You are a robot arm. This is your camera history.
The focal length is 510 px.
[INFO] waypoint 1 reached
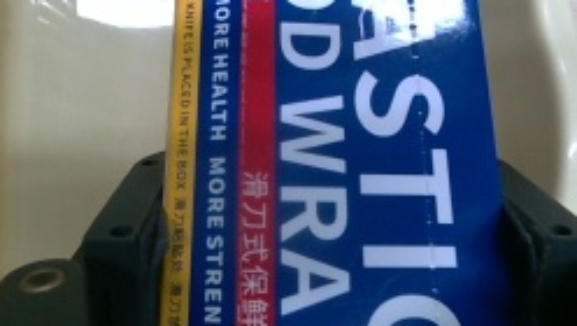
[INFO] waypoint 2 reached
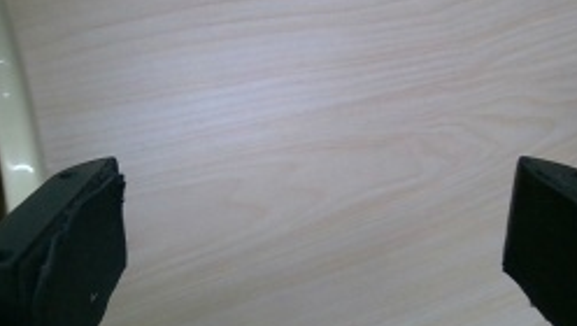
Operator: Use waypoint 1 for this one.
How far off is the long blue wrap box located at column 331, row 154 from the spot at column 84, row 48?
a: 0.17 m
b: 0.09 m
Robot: a
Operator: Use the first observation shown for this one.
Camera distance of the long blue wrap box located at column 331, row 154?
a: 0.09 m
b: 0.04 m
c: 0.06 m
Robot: a
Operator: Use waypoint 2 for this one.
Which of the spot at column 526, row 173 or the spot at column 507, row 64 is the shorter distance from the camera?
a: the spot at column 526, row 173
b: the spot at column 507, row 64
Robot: a
